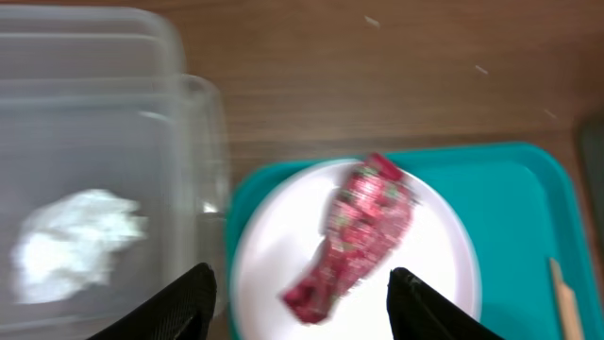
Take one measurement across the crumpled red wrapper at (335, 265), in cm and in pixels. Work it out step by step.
True size ~ 13.3 cm
Edges: (300, 319), (399, 170)
Apparent size = sqrt((399 - 300)**2 + (319 - 170)**2) = 179 px
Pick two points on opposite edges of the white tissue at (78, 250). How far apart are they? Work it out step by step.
True size ~ 5.9 cm
Edges: (61, 199), (90, 285)
Apparent size = sqrt((90 - 61)**2 + (285 - 199)**2) = 91 px
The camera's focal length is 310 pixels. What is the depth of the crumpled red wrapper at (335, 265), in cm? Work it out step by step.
Depth = focal length * true size / apparent size = 310 * 13.3 / 179 = 23.0 cm
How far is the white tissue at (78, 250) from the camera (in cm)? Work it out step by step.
Depth = focal length * true size / apparent size = 310 * 5.9 / 91 = 20.1 cm
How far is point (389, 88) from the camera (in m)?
0.282
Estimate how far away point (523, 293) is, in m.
0.264
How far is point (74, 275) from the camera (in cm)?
18.8
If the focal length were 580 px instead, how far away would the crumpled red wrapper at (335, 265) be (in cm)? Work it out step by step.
Depth = focal length * true size / apparent size = 580 * 13.3 / 179 = 43.1 cm
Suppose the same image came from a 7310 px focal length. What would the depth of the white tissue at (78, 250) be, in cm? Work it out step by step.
Depth = focal length * true size / apparent size = 7310 * 5.9 / 91 = 473.9 cm
